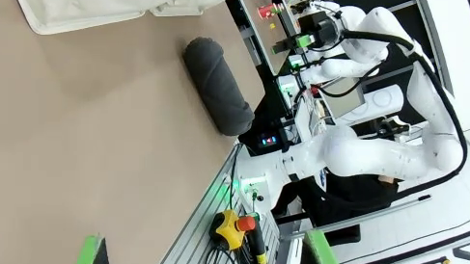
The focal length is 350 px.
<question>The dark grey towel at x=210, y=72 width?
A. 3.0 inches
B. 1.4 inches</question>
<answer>A</answer>
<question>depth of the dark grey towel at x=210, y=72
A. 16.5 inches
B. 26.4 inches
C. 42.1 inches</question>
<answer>B</answer>
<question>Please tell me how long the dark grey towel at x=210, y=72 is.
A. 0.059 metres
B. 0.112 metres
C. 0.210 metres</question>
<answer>C</answer>
